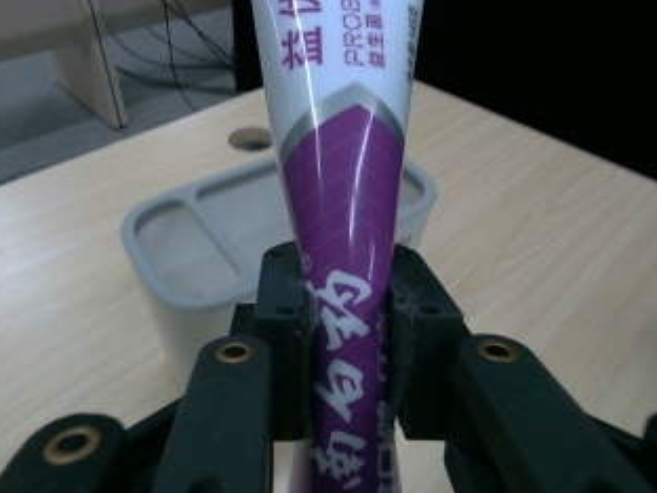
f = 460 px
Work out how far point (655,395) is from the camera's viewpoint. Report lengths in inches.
11.7 in or so.
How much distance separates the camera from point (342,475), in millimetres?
Roughly 83 mm from the viewpoint.
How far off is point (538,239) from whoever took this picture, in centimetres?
Looks like 39.2 cm.
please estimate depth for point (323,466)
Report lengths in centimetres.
8.3 cm or so.
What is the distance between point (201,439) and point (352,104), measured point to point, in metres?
The distance is about 0.064 m.
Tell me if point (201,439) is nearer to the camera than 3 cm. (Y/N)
N.
